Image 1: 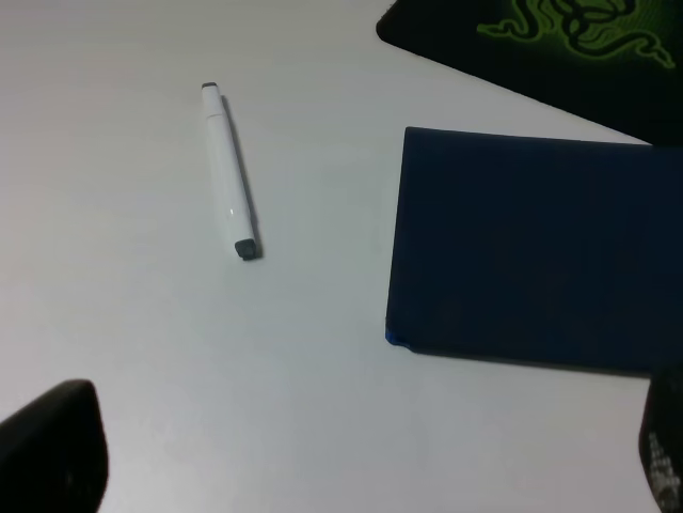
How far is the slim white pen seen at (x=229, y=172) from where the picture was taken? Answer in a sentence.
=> The range from the camera to the slim white pen seen at (x=229, y=172) is 427 millimeters.
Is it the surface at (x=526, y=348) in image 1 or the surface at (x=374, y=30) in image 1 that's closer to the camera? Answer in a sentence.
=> Out of the surface at (x=526, y=348) in image 1 and the surface at (x=374, y=30) in image 1, closest to the camera is the surface at (x=526, y=348) in image 1.
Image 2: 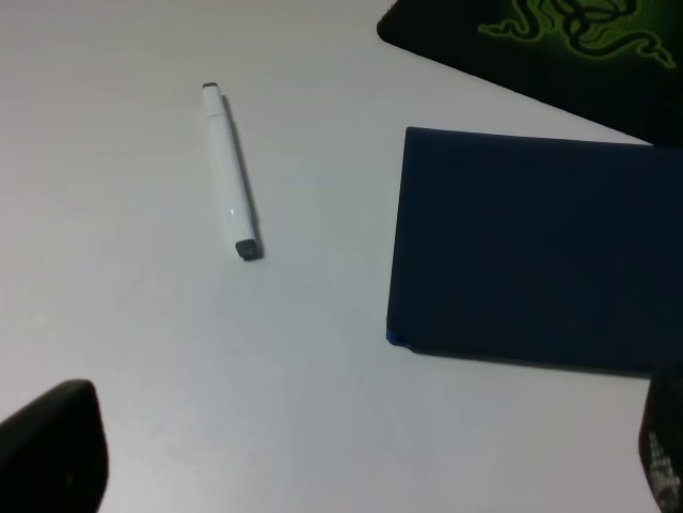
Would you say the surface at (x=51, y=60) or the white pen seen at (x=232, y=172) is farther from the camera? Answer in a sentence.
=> Of the two, the surface at (x=51, y=60) and the white pen seen at (x=232, y=172), the farther is the surface at (x=51, y=60).
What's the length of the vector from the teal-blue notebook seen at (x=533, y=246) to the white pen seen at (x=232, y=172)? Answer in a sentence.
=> Measured in 3D, the distance from the teal-blue notebook seen at (x=533, y=246) to the white pen seen at (x=232, y=172) is 199 millimeters.
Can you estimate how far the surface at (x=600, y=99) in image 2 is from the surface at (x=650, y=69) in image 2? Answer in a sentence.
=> The surface at (x=650, y=69) in image 2 and the surface at (x=600, y=99) in image 2 are 49 millimeters apart.
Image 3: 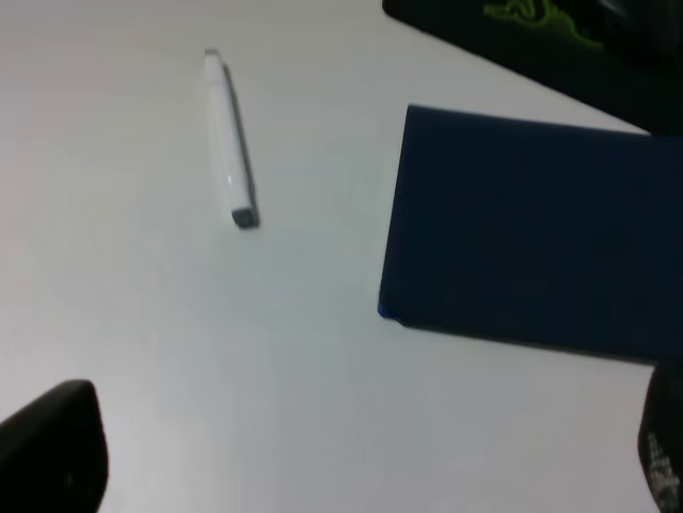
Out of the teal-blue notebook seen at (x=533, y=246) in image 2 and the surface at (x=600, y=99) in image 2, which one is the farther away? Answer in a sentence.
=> Between the surface at (x=600, y=99) in image 2 and the teal-blue notebook seen at (x=533, y=246) in image 2, the one that lies farther from the camera is the surface at (x=600, y=99) in image 2.
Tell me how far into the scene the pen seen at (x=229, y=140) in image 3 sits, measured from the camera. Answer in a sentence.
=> The camera is separated from the pen seen at (x=229, y=140) in image 3 by 426 millimeters.
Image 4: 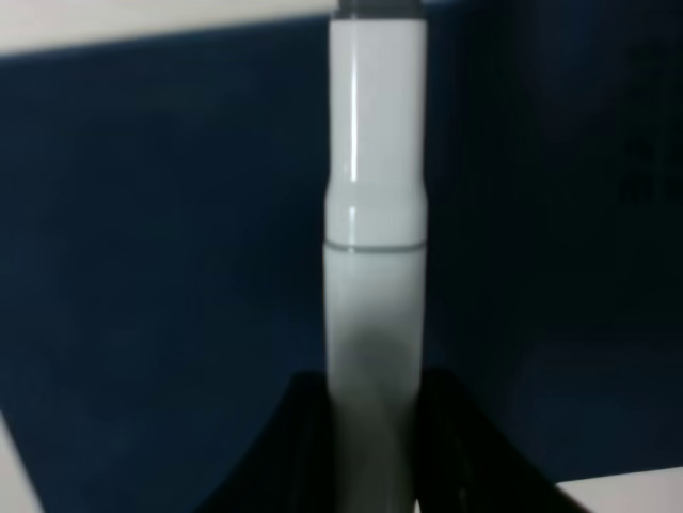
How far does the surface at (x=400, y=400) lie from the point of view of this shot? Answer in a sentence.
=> In this image, the depth of the surface at (x=400, y=400) is roughly 105 millimeters.
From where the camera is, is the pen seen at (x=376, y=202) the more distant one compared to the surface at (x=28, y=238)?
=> no
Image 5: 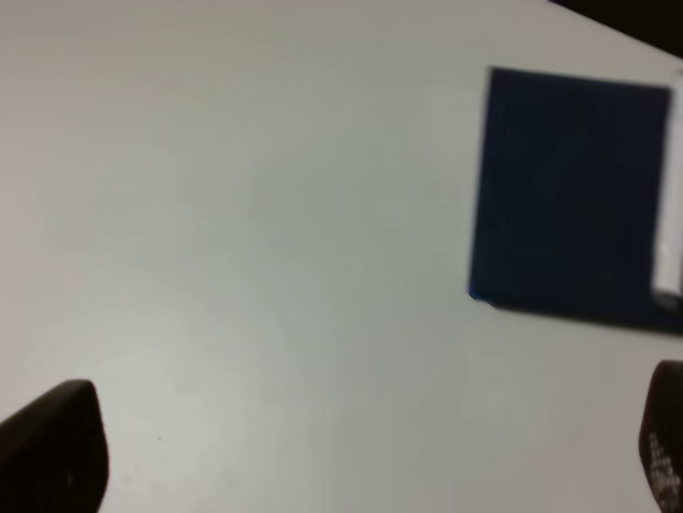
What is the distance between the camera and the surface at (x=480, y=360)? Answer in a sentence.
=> The distance between the lens and the surface at (x=480, y=360) is 367 millimeters.
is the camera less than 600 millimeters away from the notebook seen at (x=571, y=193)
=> yes
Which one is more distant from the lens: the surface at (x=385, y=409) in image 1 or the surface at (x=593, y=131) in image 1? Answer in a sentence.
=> Of the surface at (x=385, y=409) in image 1 and the surface at (x=593, y=131) in image 1, the camera is farther from the surface at (x=593, y=131) in image 1.
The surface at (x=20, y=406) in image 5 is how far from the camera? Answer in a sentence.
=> Seen from the camera, the surface at (x=20, y=406) in image 5 lies at a depth of 381 millimeters.
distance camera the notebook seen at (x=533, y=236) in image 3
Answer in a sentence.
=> The scene depth at the notebook seen at (x=533, y=236) in image 3 is 399 millimeters.
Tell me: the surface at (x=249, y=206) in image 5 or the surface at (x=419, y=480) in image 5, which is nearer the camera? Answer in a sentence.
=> Looking at the surface at (x=249, y=206) in image 5 and the surface at (x=419, y=480) in image 5, what sits nearer the lens is the surface at (x=419, y=480) in image 5.
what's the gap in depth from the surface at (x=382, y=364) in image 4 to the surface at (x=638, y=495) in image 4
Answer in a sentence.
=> The surface at (x=638, y=495) in image 4 is more remote from the camera than the surface at (x=382, y=364) in image 4 by 113 millimeters.
